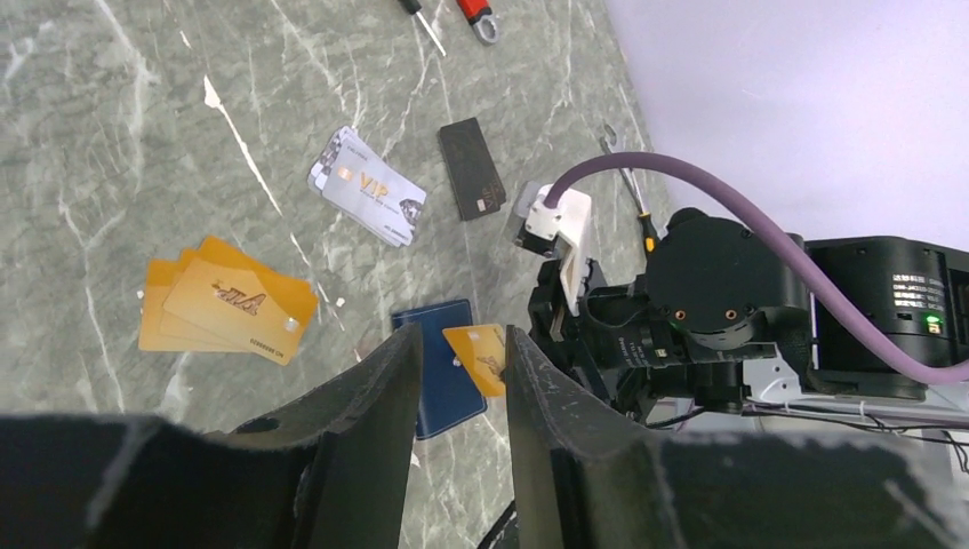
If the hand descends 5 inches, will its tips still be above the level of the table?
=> Yes
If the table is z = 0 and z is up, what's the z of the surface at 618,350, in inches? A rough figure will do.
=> Around 7 inches
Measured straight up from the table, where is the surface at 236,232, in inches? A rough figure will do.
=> Around 0 inches
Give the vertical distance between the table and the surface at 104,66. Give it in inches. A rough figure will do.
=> Around 0 inches
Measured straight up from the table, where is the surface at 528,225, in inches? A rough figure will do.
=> Around 6 inches
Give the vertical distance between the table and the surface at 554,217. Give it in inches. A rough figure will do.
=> Around 7 inches
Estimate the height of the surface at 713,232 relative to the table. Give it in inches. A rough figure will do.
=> Around 10 inches
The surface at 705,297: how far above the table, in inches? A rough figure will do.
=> Around 10 inches
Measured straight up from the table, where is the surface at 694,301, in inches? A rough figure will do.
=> Around 10 inches
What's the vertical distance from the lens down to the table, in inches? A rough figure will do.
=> Around 14 inches
